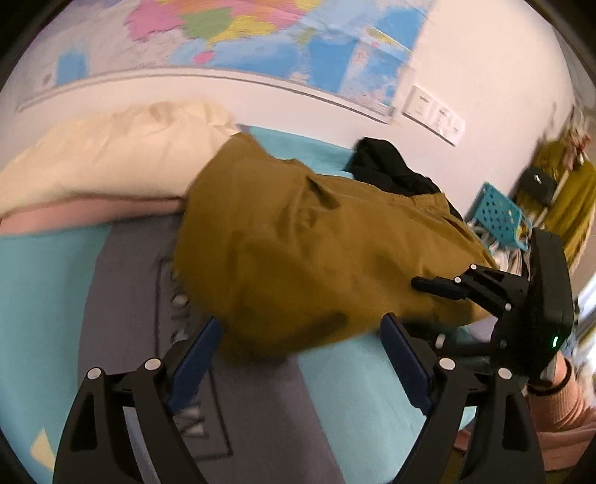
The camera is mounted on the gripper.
Could you work out the distance between the black garment at pixel 391,167 and the spot at pixel 123,298?
Answer:
About 506mm.
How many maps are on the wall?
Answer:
There is one map on the wall.
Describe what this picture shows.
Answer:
A gripper is in front of a bunched-up mustard-brown garment on a bed, with a pillow, a dark cloth and a colourful wall map behind it, and another gripper reaching in from the right.
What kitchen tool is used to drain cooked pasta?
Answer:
A colander
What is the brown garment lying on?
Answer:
A bed with a teal and grey cover
